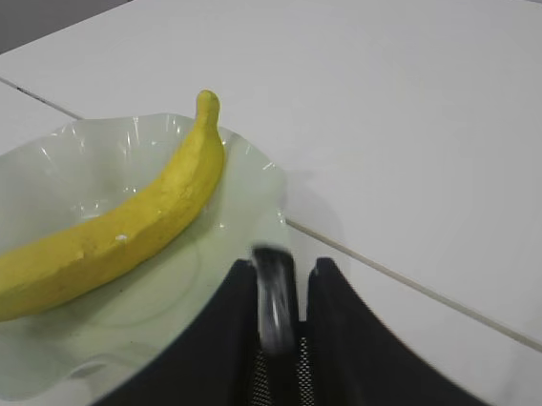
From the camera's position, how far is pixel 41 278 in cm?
27.0

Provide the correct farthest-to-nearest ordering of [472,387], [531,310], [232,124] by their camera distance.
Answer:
[232,124], [531,310], [472,387]

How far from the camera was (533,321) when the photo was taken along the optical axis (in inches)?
11.35

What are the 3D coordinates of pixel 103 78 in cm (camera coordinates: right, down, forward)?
(-18.8, -14.0, 52.7)

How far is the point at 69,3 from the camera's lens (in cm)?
114.1

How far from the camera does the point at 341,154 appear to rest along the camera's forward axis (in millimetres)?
413

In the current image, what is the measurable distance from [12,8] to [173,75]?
757 millimetres

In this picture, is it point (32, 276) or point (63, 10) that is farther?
point (63, 10)

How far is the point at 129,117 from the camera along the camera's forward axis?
0.37 meters

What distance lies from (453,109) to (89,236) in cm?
35.6

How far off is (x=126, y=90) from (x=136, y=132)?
0.16 metres

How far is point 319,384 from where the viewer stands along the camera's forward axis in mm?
104

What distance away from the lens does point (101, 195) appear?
1.196 feet

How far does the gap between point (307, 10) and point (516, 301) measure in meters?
0.50

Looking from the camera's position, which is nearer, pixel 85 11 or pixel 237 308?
pixel 237 308

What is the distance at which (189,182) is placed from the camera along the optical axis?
32.5 cm

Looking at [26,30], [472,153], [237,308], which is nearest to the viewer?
[237,308]

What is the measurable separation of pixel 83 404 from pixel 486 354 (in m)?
0.23

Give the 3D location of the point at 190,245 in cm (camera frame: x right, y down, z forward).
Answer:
(-5.7, 3.0, 33.8)

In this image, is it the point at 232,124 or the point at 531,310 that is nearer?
the point at 531,310

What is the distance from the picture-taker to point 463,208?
1.181ft

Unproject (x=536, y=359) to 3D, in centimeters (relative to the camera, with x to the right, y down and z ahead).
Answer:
(15.2, 8.9, 27.1)

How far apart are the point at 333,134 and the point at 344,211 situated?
102mm
